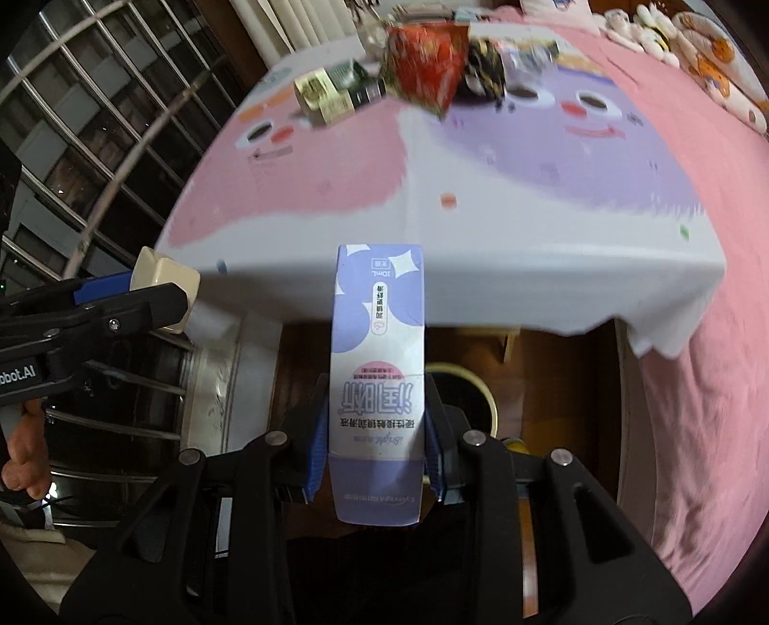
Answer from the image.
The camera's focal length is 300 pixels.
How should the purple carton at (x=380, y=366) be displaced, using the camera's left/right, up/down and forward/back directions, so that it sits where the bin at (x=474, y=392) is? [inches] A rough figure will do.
8 inches right, 7 inches down and 19 inches forward
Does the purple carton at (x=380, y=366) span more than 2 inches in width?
Nope
